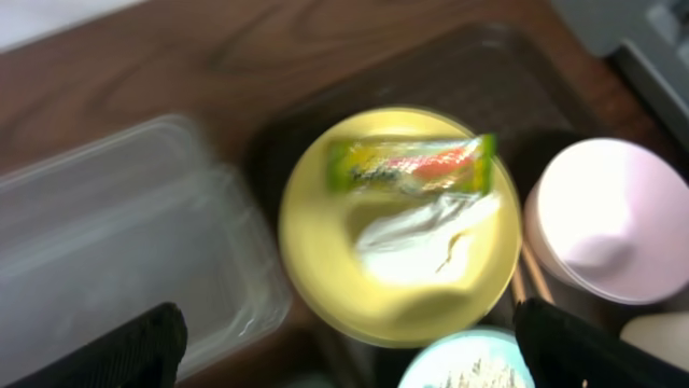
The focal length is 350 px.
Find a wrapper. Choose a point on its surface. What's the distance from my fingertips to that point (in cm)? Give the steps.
Where the fingertips would meet: at (343, 318), depth ≈ 9.5 cm
Wrapper: at (415, 166), depth ≈ 28.7 cm
Forward = object depth − fingertip depth = 28.7 − 9.5 = 19.2 cm
Right of the fingertips ≈ 5.6 cm
Down from the fingertips ≈ -5.7 cm
Total distance = √(forward² + right² + down²) = √(19.2² + 5.6² + (-5.7)²) = 20.8 cm
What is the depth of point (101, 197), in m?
0.29
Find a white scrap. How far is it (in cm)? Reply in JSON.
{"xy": [425, 237], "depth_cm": 26.1}
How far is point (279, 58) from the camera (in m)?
0.33
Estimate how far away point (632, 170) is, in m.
0.27
